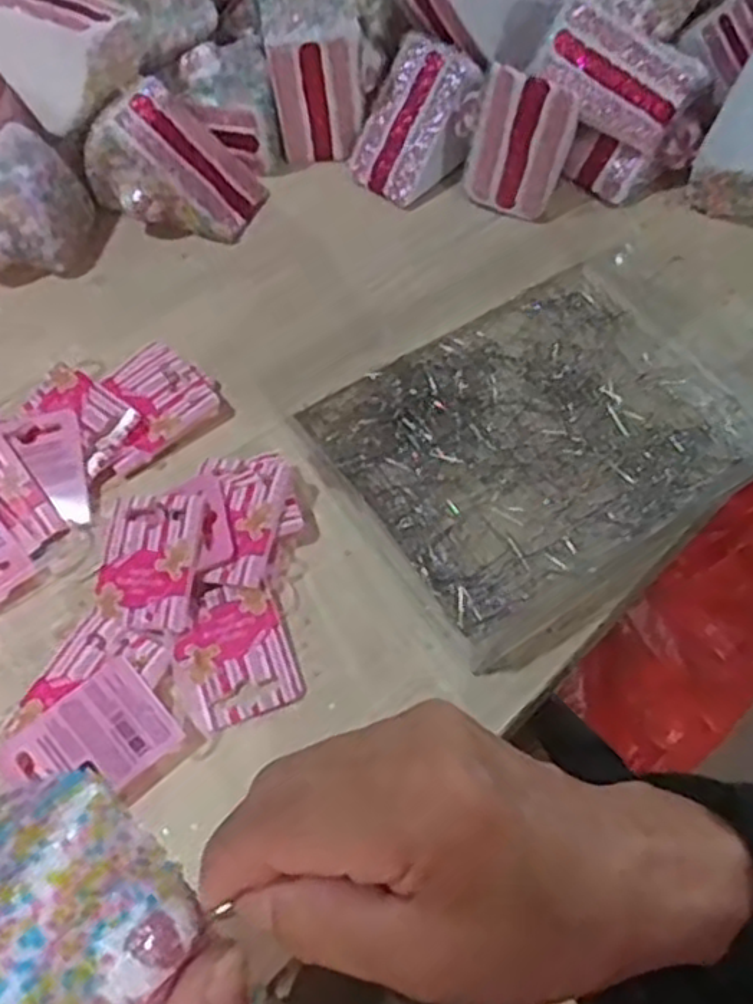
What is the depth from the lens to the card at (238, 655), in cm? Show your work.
Edge pixels: (174, 684), (293, 641)
Physical size parallel to the image plane ≈ 5.4 cm
Size in the image = √((293 - 174)² + (684 - 641)²) = 127 px
Focal length ≈ 890 px
Distance = focal length × physical size / size in the image = 890 × 5.4 / 127 = 37.8 cm
